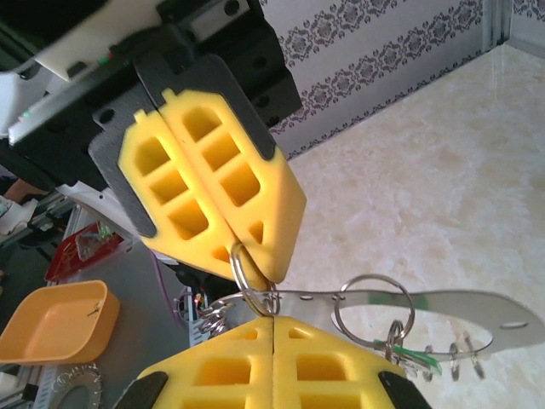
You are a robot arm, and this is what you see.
range to the red bin near (85, 249) (metres)	0.920
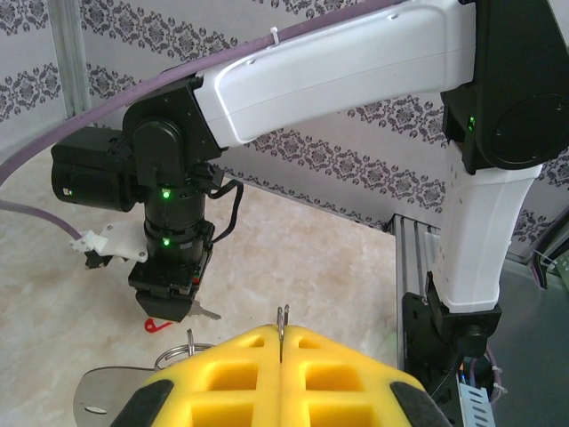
range to the keys near (206, 312) (metres)	0.469
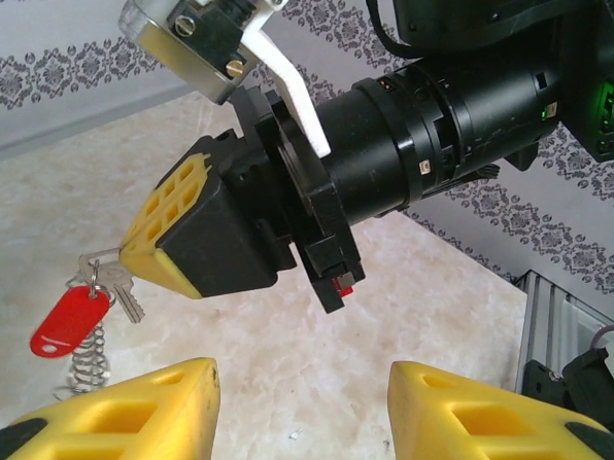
range to the key near (126, 293) (metres)	0.200
